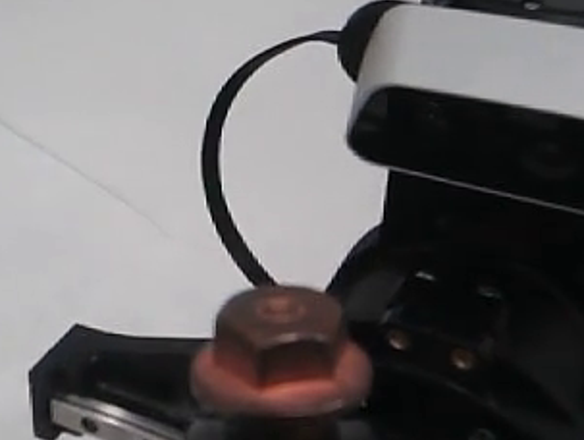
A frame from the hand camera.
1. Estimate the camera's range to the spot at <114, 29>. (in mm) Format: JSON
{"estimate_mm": 741}
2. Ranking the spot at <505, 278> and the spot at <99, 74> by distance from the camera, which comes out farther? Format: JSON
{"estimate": "spot at <99, 74>"}
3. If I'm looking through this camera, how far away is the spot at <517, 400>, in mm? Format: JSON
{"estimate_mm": 178}
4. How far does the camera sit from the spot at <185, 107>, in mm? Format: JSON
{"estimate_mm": 750}
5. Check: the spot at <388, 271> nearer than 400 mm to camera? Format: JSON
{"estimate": true}
